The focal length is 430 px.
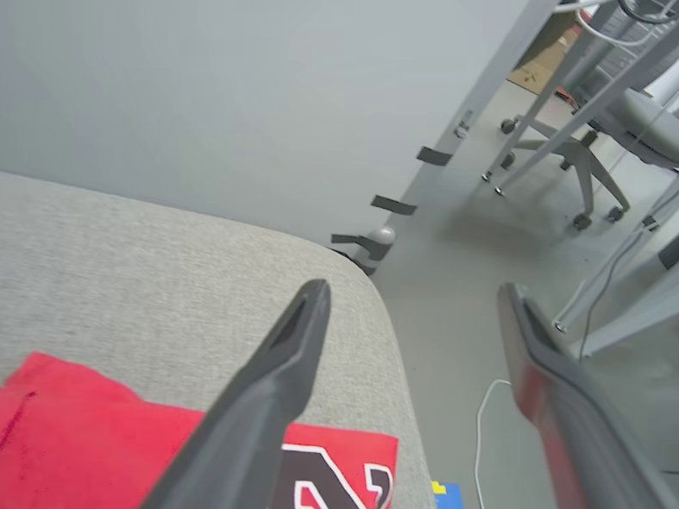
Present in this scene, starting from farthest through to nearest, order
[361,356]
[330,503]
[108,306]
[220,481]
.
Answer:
[361,356] > [108,306] > [330,503] > [220,481]

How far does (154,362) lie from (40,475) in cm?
9.0

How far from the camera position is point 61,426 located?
0.615ft

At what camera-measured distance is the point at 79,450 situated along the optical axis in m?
0.18

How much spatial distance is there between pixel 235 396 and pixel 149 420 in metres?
0.16

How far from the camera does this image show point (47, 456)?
17.6 centimetres

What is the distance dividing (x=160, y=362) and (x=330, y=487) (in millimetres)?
121

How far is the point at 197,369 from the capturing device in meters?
0.27

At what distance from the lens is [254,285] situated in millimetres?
336

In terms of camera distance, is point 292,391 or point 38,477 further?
point 38,477

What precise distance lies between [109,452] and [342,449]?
123 mm

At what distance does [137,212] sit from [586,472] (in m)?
0.34

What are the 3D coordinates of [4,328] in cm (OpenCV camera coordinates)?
(-17.3, 3.8, 23.8)

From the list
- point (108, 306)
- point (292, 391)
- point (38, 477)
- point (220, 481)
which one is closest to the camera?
point (220, 481)

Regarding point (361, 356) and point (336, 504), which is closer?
point (336, 504)

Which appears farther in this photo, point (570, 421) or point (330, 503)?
point (330, 503)

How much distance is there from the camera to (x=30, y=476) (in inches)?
6.68

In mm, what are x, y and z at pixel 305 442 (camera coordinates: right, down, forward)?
(-19, 109, 249)

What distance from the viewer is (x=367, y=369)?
33.7 centimetres

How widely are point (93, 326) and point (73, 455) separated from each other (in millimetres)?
94

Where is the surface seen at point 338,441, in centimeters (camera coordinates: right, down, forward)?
(0.0, 11.3, 25.7)

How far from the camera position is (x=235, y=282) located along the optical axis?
32.9 centimetres

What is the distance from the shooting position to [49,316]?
0.25 metres
